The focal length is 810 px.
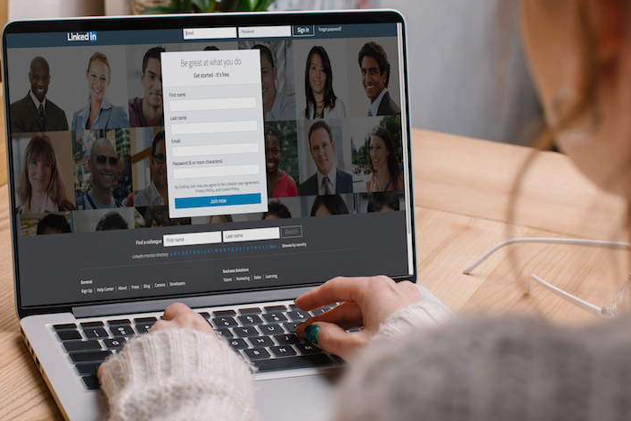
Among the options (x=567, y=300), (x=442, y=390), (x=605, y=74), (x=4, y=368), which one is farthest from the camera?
(x=567, y=300)

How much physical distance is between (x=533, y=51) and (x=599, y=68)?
5 centimetres

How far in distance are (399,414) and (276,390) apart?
0.35m

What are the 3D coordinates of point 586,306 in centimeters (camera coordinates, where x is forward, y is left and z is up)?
(81, -26, -9)

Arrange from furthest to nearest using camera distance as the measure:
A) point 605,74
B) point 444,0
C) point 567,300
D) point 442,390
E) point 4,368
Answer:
point 444,0
point 567,300
point 4,368
point 605,74
point 442,390

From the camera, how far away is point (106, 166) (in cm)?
73

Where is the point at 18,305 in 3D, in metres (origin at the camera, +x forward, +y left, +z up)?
(0.71, 0.27, -0.08)

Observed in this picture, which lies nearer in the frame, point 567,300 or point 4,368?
point 4,368

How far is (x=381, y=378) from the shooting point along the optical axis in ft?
1.04

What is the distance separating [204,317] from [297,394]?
13cm

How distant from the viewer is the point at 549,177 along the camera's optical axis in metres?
1.10

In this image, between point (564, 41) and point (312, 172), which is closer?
point (564, 41)

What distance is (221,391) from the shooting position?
1.82ft

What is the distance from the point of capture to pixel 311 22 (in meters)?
0.78

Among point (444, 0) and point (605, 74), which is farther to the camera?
point (444, 0)

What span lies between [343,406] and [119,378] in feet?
1.06

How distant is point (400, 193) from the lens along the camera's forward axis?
80 cm

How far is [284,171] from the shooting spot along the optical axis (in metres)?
0.77

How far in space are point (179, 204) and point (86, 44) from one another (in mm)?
168

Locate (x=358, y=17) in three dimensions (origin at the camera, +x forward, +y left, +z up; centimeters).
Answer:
(78, -4, 19)

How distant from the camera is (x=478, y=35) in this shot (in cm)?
266

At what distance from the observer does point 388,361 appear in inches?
12.8

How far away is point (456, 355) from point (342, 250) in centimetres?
48
